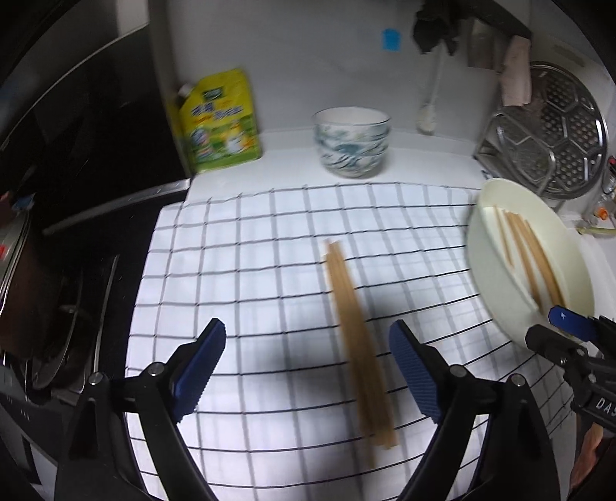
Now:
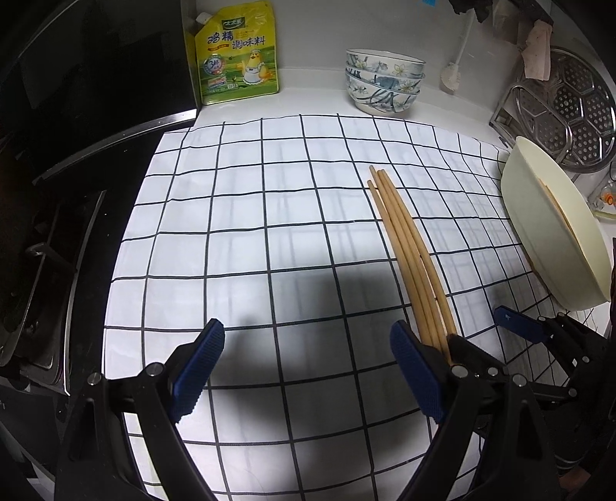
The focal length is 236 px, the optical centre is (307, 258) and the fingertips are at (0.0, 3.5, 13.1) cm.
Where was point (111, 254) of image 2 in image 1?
[127, 315]
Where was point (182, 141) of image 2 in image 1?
[176, 218]
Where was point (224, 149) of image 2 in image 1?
[209, 228]
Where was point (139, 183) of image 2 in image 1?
[144, 256]
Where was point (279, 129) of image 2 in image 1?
[253, 207]
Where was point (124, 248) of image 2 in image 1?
[137, 312]
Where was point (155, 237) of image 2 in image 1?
[159, 305]
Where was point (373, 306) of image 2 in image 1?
[312, 364]
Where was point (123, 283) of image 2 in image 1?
[138, 338]
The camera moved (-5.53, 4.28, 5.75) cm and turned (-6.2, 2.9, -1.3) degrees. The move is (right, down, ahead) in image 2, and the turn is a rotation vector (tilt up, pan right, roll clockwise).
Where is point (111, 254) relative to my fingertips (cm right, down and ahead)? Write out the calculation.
In image 1: (127, 315)
Lens distortion: too large to triangulate
Estimated depth ≈ 16.4 cm
Right of the camera ≈ -18.3 cm
Down from the camera ≈ -0.4 cm
From the fingertips = (right, down, depth) − fingertips = (-18.3, -0.4, 16.4) − (0.0, 3.5, 13.1) = (-18.3, -3.9, 3.3) cm
Between the fingers? no
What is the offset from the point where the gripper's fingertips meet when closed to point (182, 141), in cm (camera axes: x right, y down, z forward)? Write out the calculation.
In image 1: (176, 218)
Lens distortion: too large to triangulate
Estimated depth ≈ 22.1 cm
Right of the camera ≈ -14.4 cm
Down from the camera ≈ -13.5 cm
From the fingertips = (right, down, depth) − fingertips = (-14.4, -13.5, 22.1) − (0.0, 3.5, 13.1) = (-14.4, -17.0, 9.0) cm
Between the fingers? no
